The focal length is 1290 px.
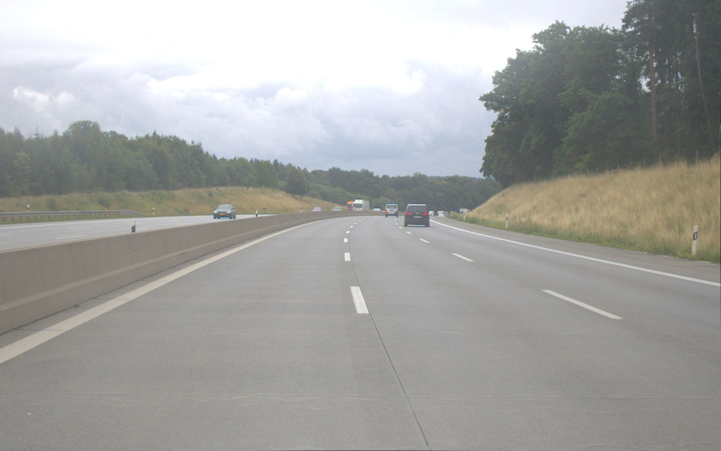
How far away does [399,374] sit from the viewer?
38.2 ft

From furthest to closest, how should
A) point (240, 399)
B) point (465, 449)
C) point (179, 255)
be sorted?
point (179, 255) > point (240, 399) > point (465, 449)

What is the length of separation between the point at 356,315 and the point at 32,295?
440 centimetres

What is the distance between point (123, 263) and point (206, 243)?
529 inches

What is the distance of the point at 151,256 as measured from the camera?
2594 centimetres

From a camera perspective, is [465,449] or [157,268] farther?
[157,268]

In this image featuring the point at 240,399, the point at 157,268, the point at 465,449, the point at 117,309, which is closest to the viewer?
the point at 465,449

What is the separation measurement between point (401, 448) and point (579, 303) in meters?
12.4

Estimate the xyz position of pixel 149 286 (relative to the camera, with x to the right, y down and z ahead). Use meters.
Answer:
(-3.67, 1.16, 22.65)

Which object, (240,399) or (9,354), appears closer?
(240,399)

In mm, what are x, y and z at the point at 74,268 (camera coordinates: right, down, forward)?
(-4115, 680, 18654)

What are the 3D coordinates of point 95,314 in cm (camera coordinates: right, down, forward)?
(-352, 125, 1729)

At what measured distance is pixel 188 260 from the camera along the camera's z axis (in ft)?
103

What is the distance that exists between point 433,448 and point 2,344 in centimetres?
682

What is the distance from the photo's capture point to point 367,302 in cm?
1969

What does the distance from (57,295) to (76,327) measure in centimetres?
169

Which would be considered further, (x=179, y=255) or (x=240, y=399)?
(x=179, y=255)

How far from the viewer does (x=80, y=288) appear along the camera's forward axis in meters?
18.6

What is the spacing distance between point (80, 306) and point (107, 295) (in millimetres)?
2335

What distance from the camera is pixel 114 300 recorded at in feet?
64.4

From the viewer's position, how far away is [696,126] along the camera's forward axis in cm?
4058

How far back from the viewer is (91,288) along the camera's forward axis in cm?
1931

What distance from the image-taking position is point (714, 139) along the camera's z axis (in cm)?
4060
